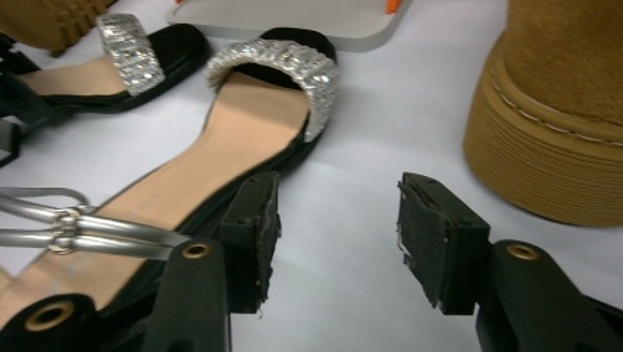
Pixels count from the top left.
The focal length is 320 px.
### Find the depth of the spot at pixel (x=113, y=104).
0.261 m

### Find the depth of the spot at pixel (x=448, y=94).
0.191 m

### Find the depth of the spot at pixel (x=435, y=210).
0.077 m

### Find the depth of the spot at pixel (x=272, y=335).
0.143 m

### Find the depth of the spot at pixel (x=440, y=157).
0.170 m

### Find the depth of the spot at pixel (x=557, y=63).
0.103 m

